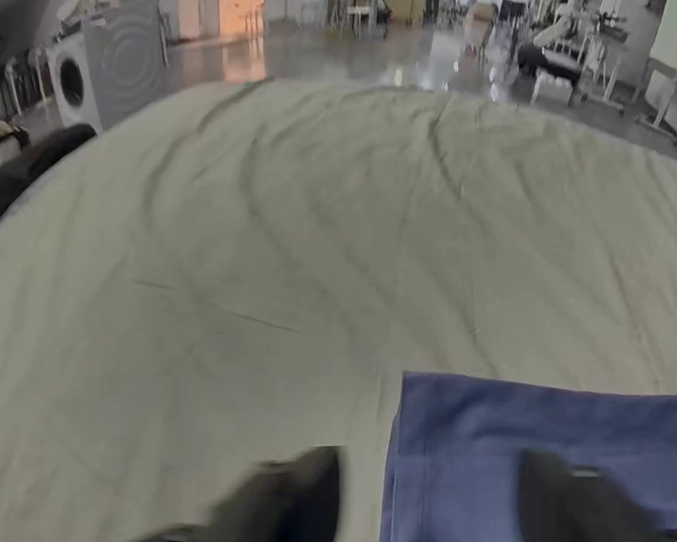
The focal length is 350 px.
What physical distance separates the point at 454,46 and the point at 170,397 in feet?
18.226

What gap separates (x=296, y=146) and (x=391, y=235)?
23.0 cm

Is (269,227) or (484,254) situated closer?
(484,254)

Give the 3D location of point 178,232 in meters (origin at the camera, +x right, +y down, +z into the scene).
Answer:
(-0.163, -0.040, 0.336)

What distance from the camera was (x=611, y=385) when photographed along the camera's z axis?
18.2cm

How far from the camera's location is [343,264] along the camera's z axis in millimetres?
286

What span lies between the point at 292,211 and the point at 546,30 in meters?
4.002

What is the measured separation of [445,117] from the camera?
542 mm

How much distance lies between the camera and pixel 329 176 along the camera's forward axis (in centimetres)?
39.4

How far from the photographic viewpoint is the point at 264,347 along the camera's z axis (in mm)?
233

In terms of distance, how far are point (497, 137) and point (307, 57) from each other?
388.2 centimetres

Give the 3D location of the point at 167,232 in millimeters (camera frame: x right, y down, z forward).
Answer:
(-177, -40, 338)

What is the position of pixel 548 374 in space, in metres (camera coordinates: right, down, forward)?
(0.139, 0.070, 0.197)

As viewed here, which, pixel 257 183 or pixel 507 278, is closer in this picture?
pixel 507 278

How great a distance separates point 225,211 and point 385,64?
11.747ft

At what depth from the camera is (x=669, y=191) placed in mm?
395

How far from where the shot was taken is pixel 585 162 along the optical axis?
17.37 inches

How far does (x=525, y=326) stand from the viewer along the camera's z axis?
22.7 centimetres

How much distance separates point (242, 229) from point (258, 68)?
3.770 m

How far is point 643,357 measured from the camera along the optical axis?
0.192 m

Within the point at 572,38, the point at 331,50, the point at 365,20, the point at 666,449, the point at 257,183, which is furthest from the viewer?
the point at 365,20

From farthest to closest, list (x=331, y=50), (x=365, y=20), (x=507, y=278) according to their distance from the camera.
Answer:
(x=365, y=20), (x=331, y=50), (x=507, y=278)

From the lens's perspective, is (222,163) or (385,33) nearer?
(222,163)
